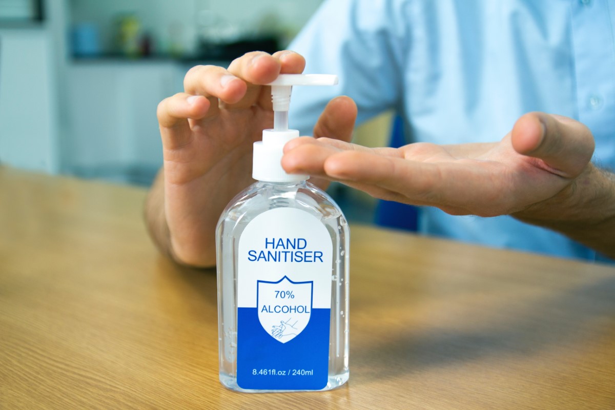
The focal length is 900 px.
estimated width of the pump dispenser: 0.068 meters
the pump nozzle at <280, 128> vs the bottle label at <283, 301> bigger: the bottle label
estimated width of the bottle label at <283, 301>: 0.049 meters
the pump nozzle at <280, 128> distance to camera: 0.479 meters
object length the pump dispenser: 0.167 meters
